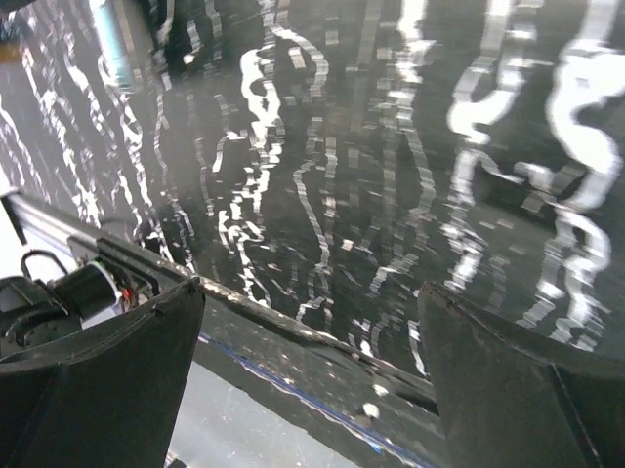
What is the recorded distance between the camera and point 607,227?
0.521 ft

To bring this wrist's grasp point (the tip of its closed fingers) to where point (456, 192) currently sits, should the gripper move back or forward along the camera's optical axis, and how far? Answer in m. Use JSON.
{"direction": "forward", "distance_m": 0.041}

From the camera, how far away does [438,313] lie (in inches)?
4.83

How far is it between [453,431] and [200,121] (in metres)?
0.248

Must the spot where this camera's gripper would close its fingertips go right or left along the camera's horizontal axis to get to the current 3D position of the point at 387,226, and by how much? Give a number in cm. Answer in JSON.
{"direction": "right", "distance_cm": 4.5}

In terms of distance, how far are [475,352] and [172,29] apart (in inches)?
10.42

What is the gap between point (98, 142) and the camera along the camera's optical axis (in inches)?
14.76

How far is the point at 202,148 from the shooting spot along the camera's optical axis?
0.287 m

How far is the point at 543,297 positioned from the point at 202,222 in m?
0.257

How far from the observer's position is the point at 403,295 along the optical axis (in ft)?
0.784

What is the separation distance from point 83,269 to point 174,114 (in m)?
0.293

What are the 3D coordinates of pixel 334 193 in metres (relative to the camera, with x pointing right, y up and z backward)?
(0.013, 0.027, -0.235)

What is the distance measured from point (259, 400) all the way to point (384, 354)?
0.207 meters

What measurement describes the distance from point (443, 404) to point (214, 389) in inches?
16.60

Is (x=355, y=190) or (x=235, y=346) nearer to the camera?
(x=355, y=190)

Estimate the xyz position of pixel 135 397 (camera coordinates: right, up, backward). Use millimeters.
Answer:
(-43, -39, -92)

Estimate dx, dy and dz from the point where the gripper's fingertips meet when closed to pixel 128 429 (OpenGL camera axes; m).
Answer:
(-0.042, -0.025, 0.061)

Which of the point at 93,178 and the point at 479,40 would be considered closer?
the point at 479,40

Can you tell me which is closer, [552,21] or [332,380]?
[552,21]

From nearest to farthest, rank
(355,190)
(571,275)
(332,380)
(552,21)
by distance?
1. (552,21)
2. (571,275)
3. (355,190)
4. (332,380)

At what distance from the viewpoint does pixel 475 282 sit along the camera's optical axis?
20.6 centimetres

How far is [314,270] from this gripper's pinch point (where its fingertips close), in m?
0.126

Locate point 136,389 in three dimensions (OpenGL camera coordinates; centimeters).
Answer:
(-4.3, -3.7, -9.3)

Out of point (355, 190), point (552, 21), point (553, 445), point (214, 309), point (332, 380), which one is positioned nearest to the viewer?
point (553, 445)

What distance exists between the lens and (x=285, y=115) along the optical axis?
0.753 ft

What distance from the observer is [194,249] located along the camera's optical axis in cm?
35.8

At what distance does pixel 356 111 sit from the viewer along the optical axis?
0.202 metres
